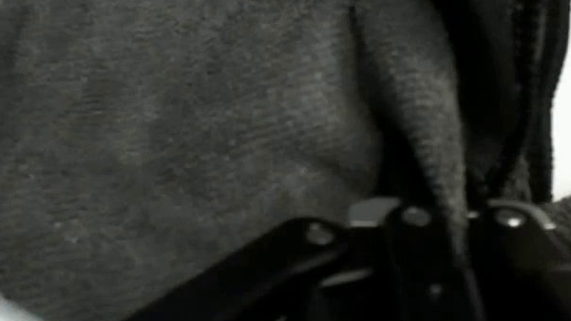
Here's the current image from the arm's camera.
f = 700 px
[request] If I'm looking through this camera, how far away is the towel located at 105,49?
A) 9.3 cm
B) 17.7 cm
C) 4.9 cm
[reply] B) 17.7 cm
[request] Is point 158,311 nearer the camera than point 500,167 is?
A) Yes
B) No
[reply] A) Yes
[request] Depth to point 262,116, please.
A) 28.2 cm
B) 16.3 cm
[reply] B) 16.3 cm
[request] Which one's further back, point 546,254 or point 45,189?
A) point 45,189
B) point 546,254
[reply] A) point 45,189
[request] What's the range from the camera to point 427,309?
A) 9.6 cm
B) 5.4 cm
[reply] A) 9.6 cm
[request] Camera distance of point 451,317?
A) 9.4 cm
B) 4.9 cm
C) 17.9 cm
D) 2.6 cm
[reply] A) 9.4 cm
